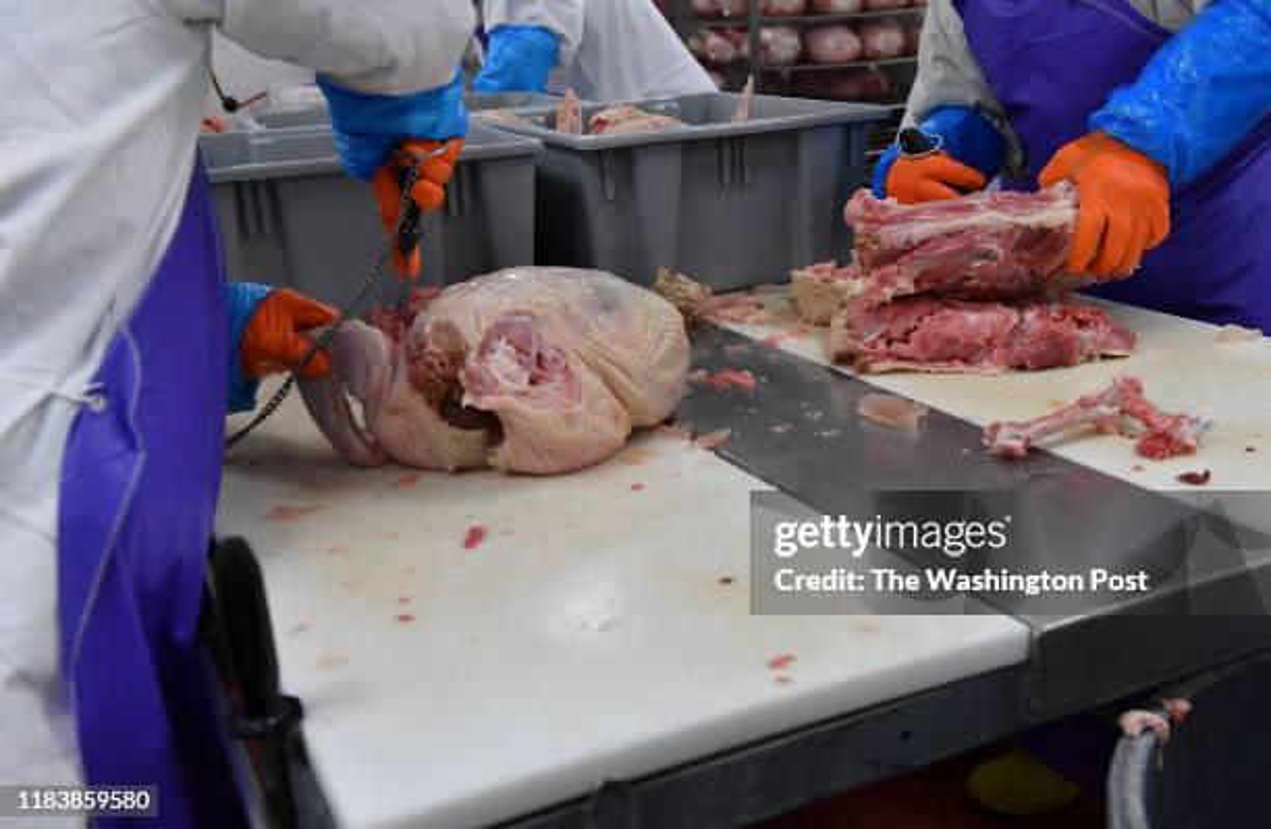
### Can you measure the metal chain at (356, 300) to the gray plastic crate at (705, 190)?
0.64 metres

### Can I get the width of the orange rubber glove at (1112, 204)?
0.11 metres

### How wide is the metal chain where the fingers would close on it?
0.01 metres

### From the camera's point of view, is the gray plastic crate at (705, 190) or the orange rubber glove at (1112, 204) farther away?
the gray plastic crate

